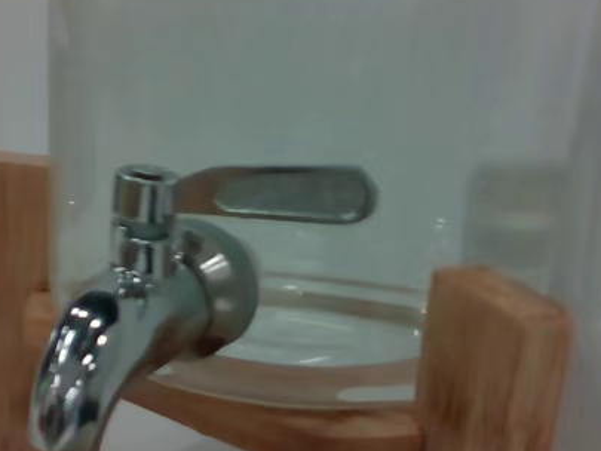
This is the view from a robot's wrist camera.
please estimate depth for the faucet at (128, 313) 18.7 centimeters
which is deeper the spot at pixel (58, 298) or the spot at pixel (192, 74) the spot at pixel (58, 298)
For this image, determine the depth of the spot at pixel (85, 160). 23.4 centimeters
distance from camera to the spot at pixel (386, 104)? 20.2 centimeters
For this image, determine the depth of the spot at pixel (437, 88). 20.6 centimeters
